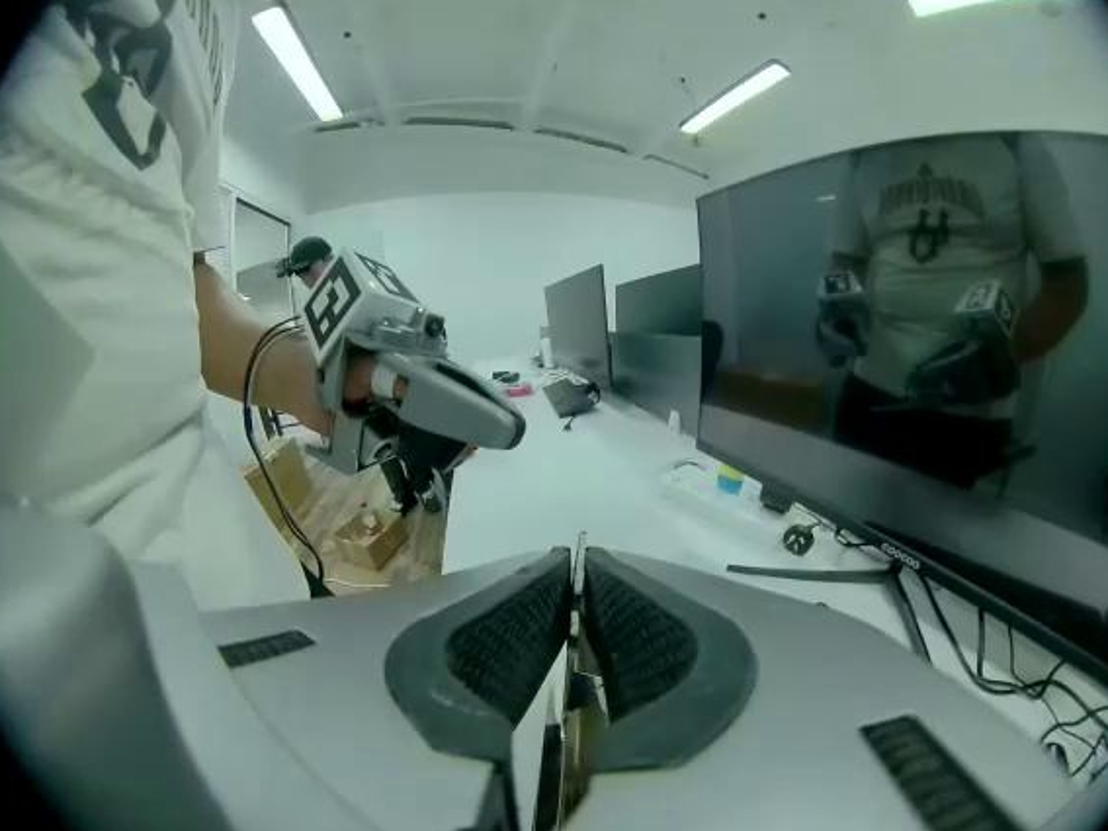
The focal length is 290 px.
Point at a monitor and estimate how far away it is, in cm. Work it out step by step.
Location: (575, 300)
Endpoints: (573, 276), (582, 376)
Apparent span = sqrt((582 - 573)^2 + (376 - 276)^2) = 100 px
Actual span: about 35.8 cm
Depth = focal length * actual span / apparent span = 290 * 35.8 / 100 = 103.8 cm
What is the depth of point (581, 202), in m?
3.05
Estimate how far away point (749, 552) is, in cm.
35.4
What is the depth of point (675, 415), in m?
0.78
